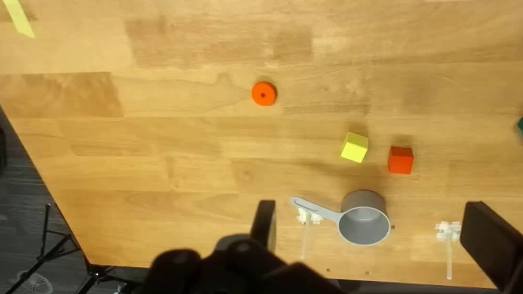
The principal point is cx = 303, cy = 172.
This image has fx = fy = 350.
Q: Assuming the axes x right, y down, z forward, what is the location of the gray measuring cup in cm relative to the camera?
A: (11.0, 9.1, 62.3)
